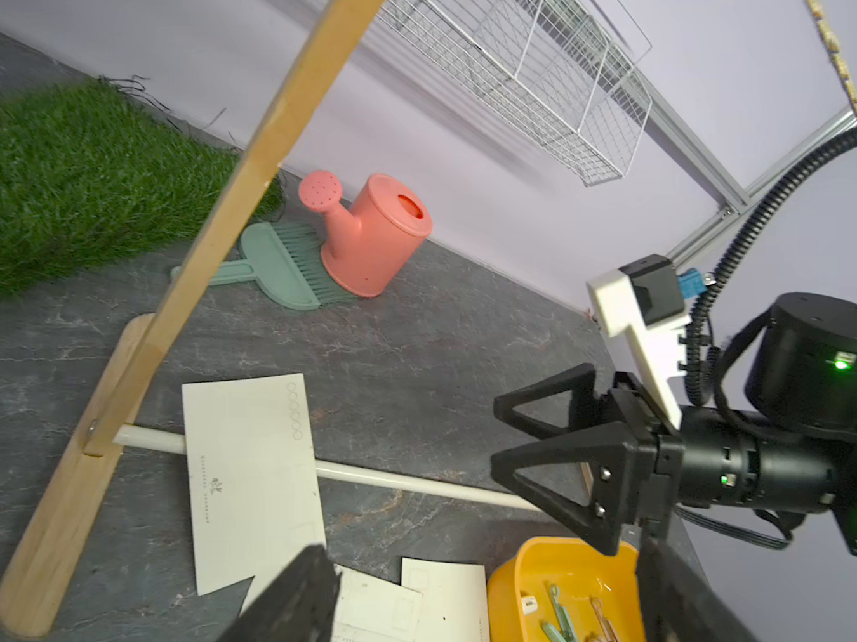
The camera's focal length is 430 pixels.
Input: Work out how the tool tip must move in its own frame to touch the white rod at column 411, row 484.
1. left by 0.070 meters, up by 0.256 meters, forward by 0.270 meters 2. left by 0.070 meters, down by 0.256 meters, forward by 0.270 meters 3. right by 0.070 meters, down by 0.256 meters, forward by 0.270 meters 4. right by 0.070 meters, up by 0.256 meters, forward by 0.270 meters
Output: 2
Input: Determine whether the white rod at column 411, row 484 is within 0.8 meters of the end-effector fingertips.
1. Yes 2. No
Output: 1
